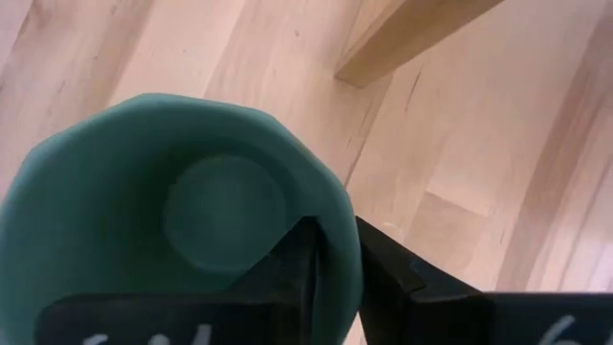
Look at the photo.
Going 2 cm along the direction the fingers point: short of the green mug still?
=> yes
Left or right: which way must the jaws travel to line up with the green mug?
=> left
